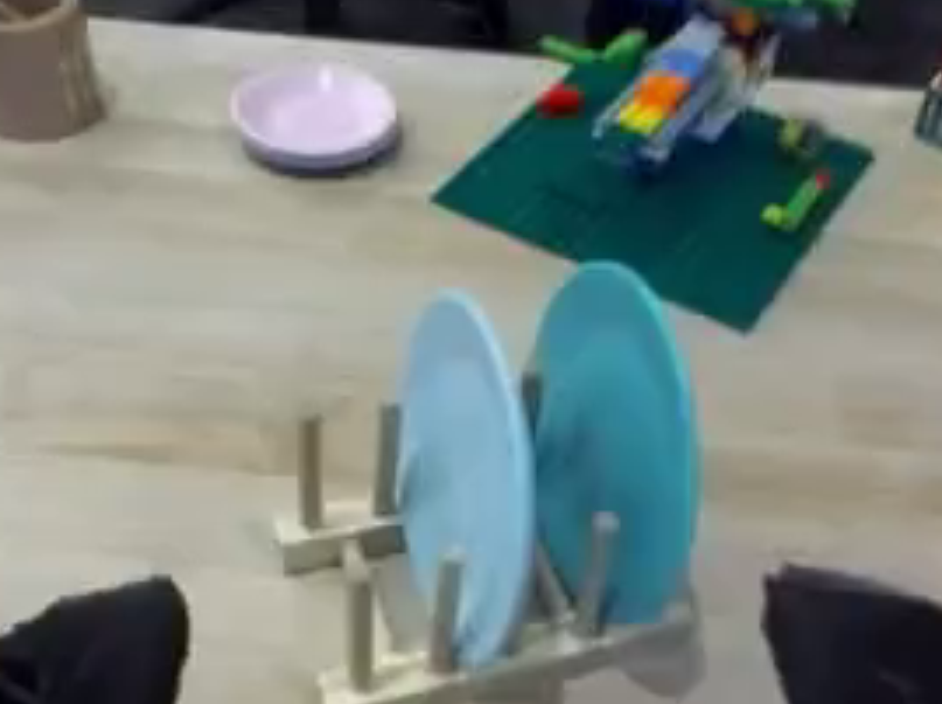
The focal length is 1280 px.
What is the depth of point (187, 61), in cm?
66.3
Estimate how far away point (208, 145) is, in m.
0.61
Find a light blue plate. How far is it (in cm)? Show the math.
Position in the image: (618, 436)
Edges: (612, 263), (621, 620)
Size in the image = √((621 - 612)² + (620 - 263)²) = 357 px
True size ≈ 11.0 cm
Distance = focal length · true size / size in the image = 1280 · 11.0 / 357 = 39.4 cm
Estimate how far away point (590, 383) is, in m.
0.41
